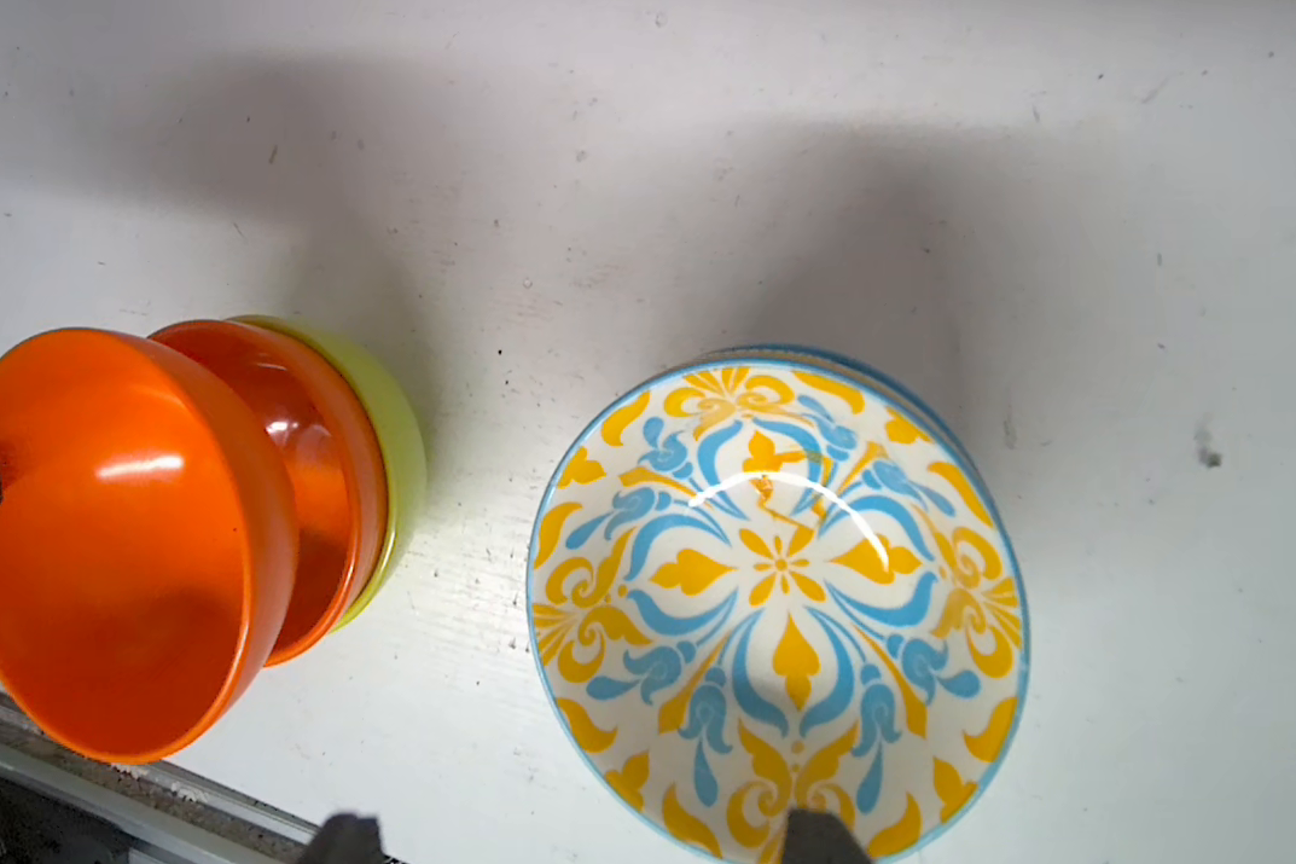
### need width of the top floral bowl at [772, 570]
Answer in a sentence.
The top floral bowl at [772, 570] has a width of 0.120 m.

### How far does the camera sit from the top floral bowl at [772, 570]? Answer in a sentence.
Along the camera's viewing axis, the top floral bowl at [772, 570] is 0.241 m out.

